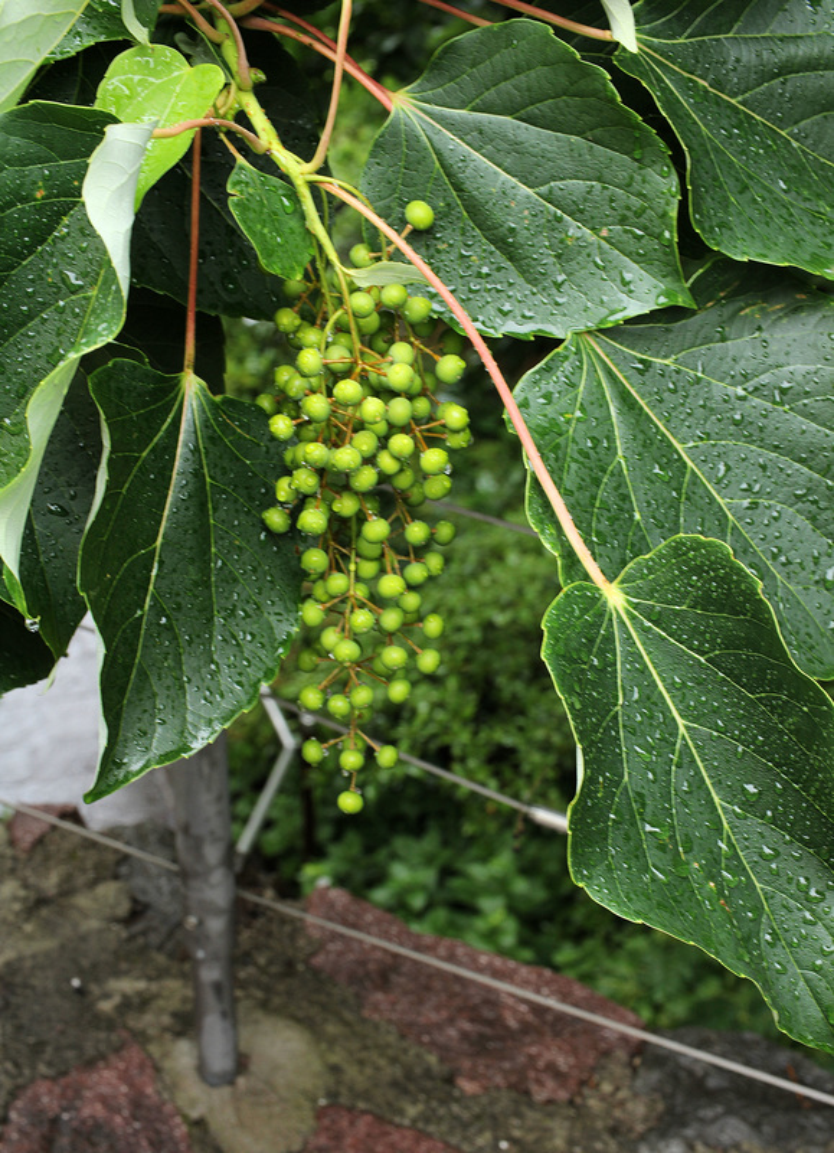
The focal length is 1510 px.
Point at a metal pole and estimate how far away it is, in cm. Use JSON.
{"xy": [208, 901], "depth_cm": 96.5}
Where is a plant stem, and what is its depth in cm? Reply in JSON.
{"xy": [499, 385], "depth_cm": 52.0}
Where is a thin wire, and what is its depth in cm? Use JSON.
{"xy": [442, 773], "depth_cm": 100.2}
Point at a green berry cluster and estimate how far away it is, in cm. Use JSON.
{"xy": [365, 496], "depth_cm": 58.5}
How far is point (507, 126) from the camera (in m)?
0.581
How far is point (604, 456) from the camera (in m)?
0.580
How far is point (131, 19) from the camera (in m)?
0.535
